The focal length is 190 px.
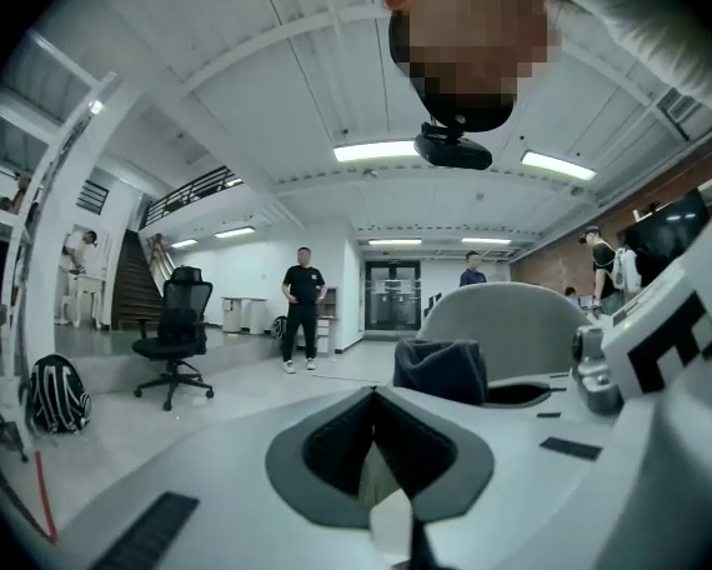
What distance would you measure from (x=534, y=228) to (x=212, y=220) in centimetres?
759.6

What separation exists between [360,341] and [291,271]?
3159 mm

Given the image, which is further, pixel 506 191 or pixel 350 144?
pixel 506 191

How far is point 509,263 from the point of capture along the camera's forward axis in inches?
180.82

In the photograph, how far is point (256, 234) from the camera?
432.2 centimetres

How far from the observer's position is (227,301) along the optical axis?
11.656 feet

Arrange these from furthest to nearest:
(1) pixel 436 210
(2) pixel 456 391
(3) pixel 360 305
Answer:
(3) pixel 360 305 → (1) pixel 436 210 → (2) pixel 456 391

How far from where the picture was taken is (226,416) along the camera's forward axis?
1047 mm

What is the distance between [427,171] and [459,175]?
454mm

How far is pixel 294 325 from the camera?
236.9 centimetres

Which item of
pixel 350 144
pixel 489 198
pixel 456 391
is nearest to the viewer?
pixel 456 391

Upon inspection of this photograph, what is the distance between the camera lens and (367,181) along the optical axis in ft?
8.322

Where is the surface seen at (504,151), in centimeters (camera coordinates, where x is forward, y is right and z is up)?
(177.6, 190.5, 179.5)

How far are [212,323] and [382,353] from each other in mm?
4192

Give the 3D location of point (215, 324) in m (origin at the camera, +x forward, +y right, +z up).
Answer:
(4.088, -3.514, -0.941)

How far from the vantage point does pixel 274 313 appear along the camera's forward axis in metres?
3.816

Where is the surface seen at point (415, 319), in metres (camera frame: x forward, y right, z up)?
(4.752, 1.559, -0.905)

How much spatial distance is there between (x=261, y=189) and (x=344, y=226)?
5.803ft

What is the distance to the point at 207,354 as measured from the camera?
1.780m

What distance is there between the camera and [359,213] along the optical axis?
12.671ft

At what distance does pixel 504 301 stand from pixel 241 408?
1.775m

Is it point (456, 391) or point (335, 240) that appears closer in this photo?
point (456, 391)

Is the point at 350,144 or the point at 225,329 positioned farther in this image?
the point at 225,329
